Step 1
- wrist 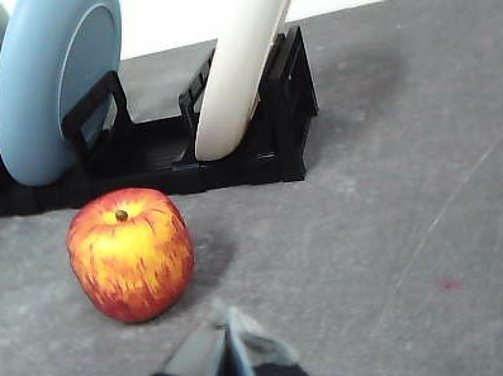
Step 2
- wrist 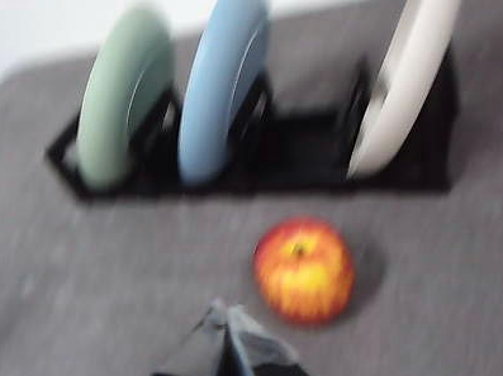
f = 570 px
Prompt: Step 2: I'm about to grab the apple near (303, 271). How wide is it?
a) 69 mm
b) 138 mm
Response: a) 69 mm

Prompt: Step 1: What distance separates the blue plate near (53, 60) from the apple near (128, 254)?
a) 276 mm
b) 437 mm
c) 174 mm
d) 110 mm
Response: c) 174 mm

